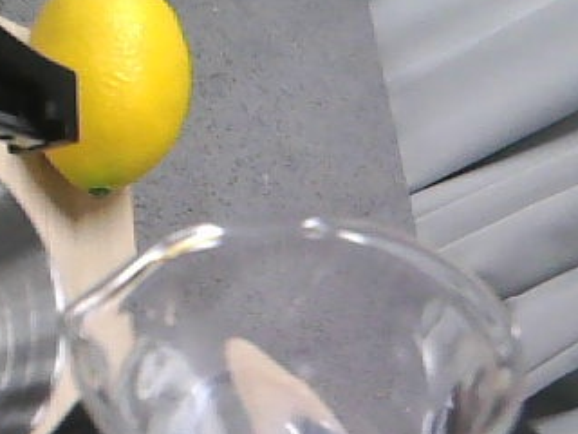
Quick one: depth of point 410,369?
Approximately 11.3cm.
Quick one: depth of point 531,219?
Approximately 62.5cm.
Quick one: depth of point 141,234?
Approximately 41.6cm.
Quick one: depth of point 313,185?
Approximately 57.9cm.
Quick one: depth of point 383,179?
Approximately 67.6cm.
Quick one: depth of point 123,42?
Approximately 32.8cm.
